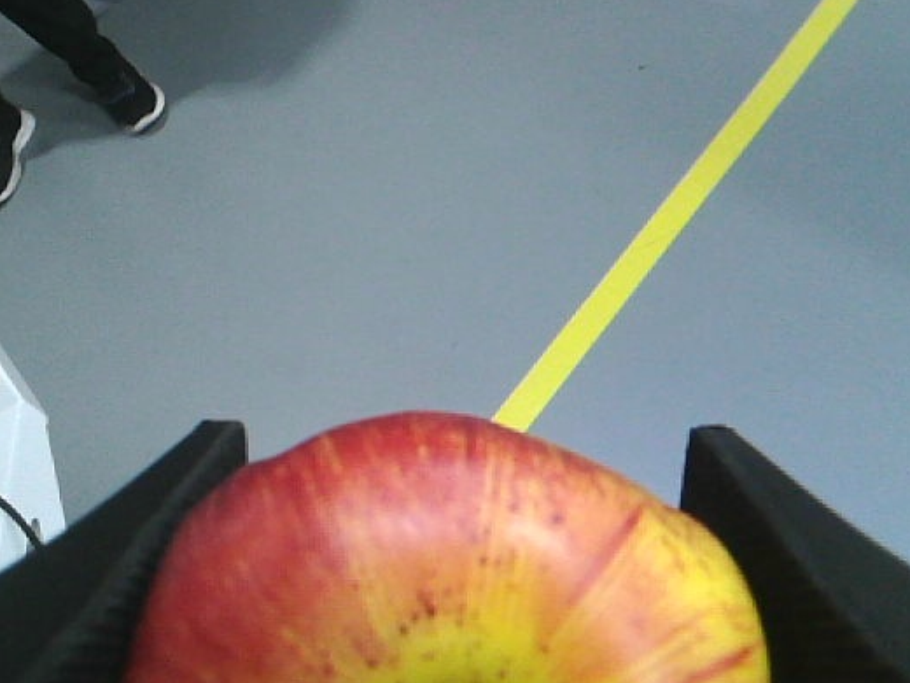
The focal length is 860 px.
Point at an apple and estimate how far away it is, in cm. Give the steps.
Pixel: (420, 564)
Opposite edges: (161, 564), (734, 564)
Size in the image = 734 − 161 = 573 px
Actual size ≈ 6.1 cm
Depth = focal length × actual size / size in the image = 860 × 6.1 / 573 = 9.2 cm
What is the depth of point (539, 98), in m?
1.669
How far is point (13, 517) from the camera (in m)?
0.521
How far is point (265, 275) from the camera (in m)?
1.593
